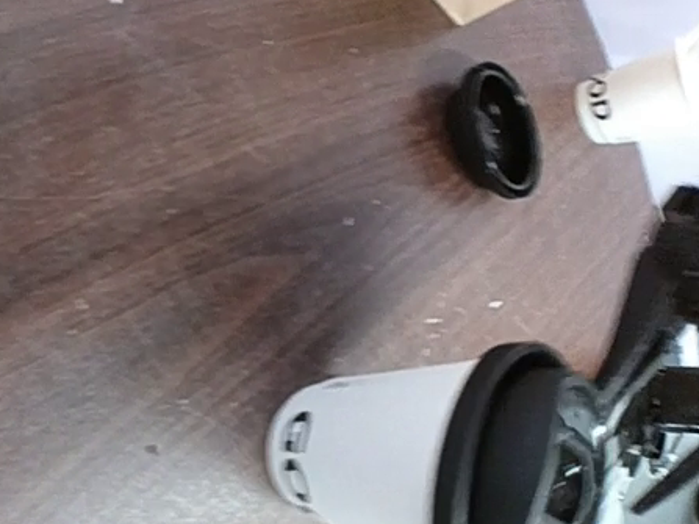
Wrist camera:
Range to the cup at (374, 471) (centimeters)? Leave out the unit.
15.0
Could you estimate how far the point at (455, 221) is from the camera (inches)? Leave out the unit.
12.2
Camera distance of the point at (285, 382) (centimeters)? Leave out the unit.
22.6
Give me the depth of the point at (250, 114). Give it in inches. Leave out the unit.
9.1
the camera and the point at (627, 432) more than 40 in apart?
No
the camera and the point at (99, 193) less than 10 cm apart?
No
